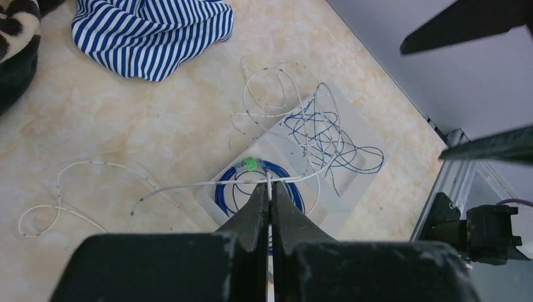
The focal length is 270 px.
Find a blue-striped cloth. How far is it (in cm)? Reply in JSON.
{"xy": [139, 36], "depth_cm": 36.2}
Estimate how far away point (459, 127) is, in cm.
69.4
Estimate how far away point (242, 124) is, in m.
0.428
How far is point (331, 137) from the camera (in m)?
0.490
